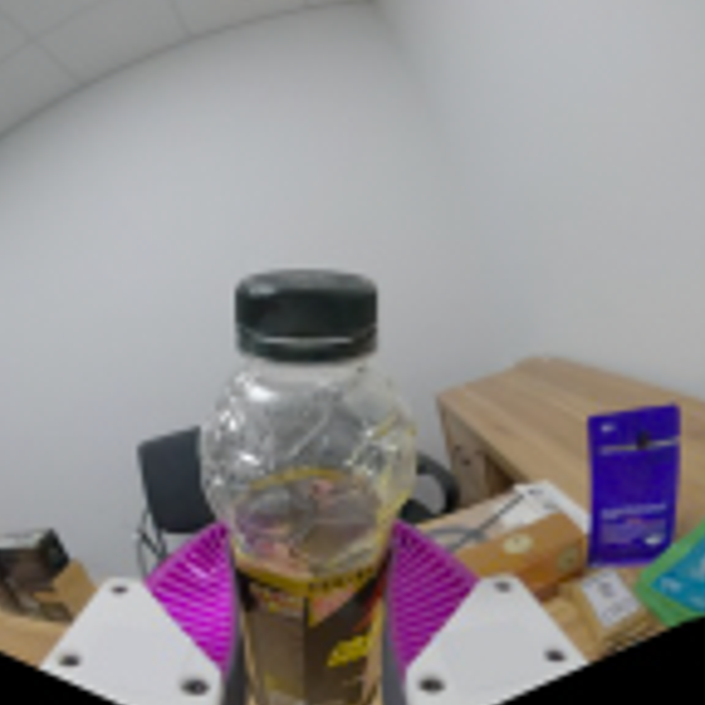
<question>distance camera the wooden desk at pixel (521,418)</question>
<answer>982 mm</answer>
<question>What's the range from the camera to the dark chair at pixel (168,477)?</question>
<answer>1487 mm</answer>
<question>So how far away from us is the bottle at pixel (305,496) in this picture?</question>
<answer>93 mm</answer>
<question>What's the as-the-crow-flies distance from the bottle at pixel (305,496) to pixel (193,70)?</question>
<answer>2134 mm</answer>
<question>Need to know the nearer one: the purple box at pixel (638,477) or pixel (526,648).</question>
<answer>pixel (526,648)</answer>
